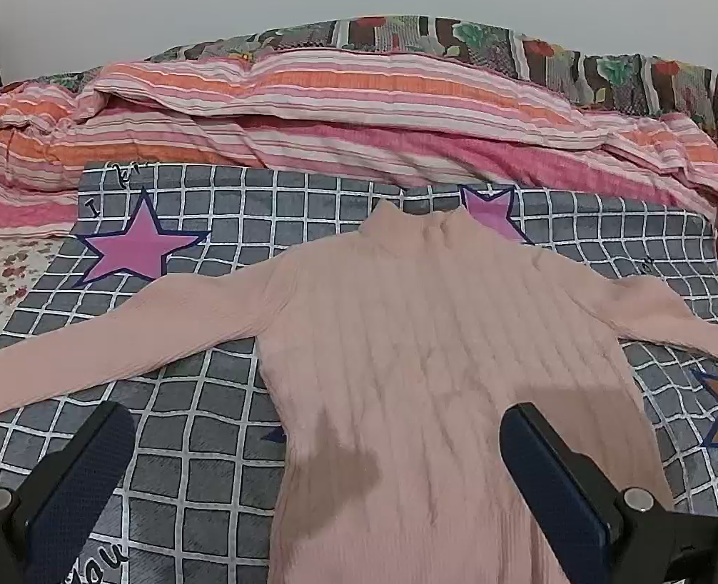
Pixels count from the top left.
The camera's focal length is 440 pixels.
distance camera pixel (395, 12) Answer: About 66.1 cm.
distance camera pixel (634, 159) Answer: About 56.8 cm.
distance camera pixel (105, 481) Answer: About 8.3 cm.
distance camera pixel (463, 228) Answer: About 55.2 cm.
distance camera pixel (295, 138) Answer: About 56.1 cm.
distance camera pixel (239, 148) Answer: About 56.2 cm.
